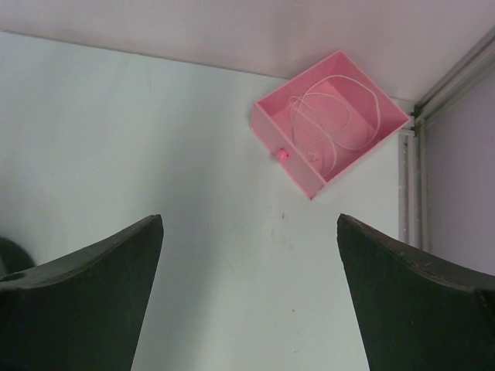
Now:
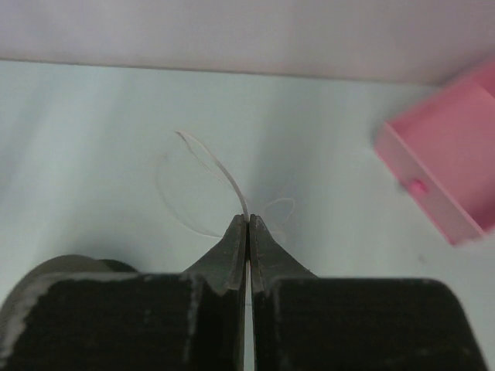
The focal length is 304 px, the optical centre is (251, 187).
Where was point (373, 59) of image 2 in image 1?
[249, 52]
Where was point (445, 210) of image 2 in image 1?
[302, 171]
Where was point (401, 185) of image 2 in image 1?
[272, 155]
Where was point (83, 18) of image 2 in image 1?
out of view
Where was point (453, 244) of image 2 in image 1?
[311, 198]
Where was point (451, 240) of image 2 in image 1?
[309, 196]
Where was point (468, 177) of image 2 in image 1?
[320, 148]
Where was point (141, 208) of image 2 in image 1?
[24, 186]
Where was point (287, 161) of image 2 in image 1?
[177, 138]
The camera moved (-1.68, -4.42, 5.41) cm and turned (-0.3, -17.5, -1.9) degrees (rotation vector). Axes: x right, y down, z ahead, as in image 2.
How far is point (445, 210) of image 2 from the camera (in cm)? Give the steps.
Same point in image 1: (302, 171)
Lens distortion: small
Corrected for the turn = (302, 171) rotated by (0.3, 17.5, 1.9) degrees = (407, 171)
Disparity in y = 171 - 210 = -39 px
Pixels from centre = 171 - 187 = -16 px
Depth = (focal length · move down - pixels from centre · move ahead) / disparity = (304 · (-4.42) - (-16) · 5.41) / (-39) = (-1343.68 - (-86.56)) / (-39) = -1257.12 / (-39) = 32.2 cm
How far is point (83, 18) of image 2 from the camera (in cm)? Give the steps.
Same point in image 1: out of view, so can't triangulate
Depth by eye ≈ 47.0 cm
